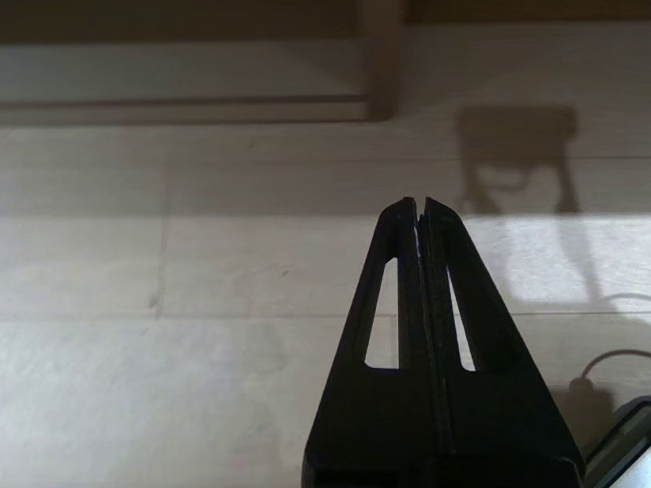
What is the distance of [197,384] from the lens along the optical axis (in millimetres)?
639

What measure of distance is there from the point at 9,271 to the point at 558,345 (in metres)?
0.691

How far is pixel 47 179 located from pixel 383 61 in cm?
46.7

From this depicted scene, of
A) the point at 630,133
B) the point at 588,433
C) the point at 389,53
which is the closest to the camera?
the point at 389,53

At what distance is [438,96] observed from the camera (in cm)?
66.3

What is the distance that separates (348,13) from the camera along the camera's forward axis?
1.998ft

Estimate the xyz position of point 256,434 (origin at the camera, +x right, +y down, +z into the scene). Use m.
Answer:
(-0.080, 0.226, 0.622)

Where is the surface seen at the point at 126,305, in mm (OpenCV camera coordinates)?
(-244, 75, 664)

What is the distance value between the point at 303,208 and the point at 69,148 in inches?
12.60

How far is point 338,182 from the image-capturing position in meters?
0.661

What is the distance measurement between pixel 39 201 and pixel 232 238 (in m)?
0.258

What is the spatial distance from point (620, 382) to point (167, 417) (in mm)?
545

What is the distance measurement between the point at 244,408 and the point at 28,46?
19.98 inches

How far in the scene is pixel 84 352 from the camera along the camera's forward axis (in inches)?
25.99

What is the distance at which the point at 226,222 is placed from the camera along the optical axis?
0.668 meters

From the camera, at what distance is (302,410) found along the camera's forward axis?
24.43 inches

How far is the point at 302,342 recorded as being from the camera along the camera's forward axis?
0.634 metres

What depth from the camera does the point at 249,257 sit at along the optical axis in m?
0.658

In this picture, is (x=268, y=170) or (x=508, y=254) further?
(x=268, y=170)

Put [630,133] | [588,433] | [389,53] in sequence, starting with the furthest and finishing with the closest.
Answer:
[630,133], [588,433], [389,53]

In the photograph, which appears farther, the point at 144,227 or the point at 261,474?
the point at 144,227

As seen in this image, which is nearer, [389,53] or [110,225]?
[389,53]

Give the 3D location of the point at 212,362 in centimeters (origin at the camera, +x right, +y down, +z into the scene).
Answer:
(-13.4, 14.3, 64.2)
